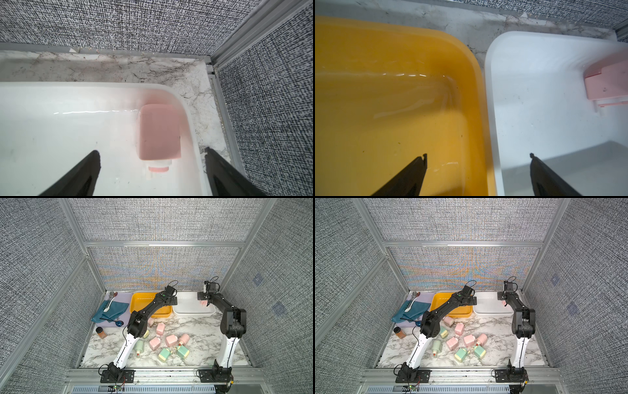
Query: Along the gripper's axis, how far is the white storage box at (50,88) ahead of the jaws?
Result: 6.0 centimetres along the approach axis.
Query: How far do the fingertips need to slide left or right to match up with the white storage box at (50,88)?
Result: About 12.6 centimetres to the left.
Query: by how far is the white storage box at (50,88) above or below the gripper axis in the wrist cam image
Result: A correction of 3.5 centimetres up.
